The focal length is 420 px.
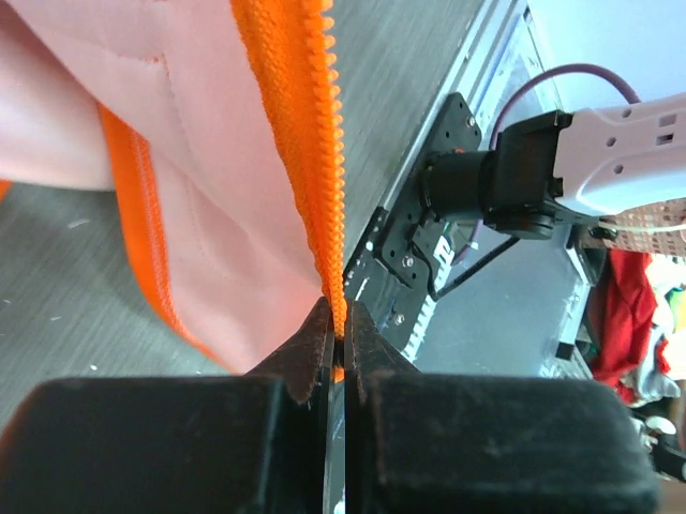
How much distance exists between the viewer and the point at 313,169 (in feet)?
0.334

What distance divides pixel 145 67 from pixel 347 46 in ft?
0.589

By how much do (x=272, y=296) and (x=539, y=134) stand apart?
0.222 m

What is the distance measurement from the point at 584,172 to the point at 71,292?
306mm

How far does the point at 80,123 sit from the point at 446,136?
1.062 feet

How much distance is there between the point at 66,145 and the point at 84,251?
54 millimetres

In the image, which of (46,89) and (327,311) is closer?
(327,311)

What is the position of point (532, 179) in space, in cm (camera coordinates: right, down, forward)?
(13.7, -5.7, 30.2)

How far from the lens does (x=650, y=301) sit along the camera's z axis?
908 mm

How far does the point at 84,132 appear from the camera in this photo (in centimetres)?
19.5

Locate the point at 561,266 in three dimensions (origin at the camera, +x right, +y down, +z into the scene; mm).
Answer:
(362, 12, 694)

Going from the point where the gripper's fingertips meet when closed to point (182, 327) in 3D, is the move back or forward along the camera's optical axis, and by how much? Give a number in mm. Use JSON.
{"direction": "forward", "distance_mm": 92}

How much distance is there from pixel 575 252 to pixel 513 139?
1.540 feet

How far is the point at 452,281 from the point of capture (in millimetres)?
440

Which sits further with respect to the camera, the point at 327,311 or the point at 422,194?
the point at 422,194

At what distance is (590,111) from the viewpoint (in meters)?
0.270

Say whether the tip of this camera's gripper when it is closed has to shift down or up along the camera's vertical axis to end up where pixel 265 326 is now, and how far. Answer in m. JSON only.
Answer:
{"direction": "down", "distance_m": 0.027}

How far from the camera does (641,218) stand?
0.697m

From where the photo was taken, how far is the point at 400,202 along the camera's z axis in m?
0.379

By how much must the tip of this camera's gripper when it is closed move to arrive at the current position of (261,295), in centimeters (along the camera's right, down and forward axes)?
(-5.0, 0.6, 11.9)

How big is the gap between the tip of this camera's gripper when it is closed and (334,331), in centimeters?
4.1

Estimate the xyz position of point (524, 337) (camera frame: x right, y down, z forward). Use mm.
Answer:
(265, 116, 612)

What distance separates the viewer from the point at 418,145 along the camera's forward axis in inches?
15.77

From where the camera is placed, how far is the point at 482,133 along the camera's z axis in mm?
474

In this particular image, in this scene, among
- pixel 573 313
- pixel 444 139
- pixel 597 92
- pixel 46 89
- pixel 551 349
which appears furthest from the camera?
pixel 573 313

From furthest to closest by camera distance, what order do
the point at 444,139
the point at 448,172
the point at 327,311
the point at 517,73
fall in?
the point at 517,73 > the point at 444,139 > the point at 448,172 > the point at 327,311

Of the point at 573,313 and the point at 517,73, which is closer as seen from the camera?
the point at 517,73
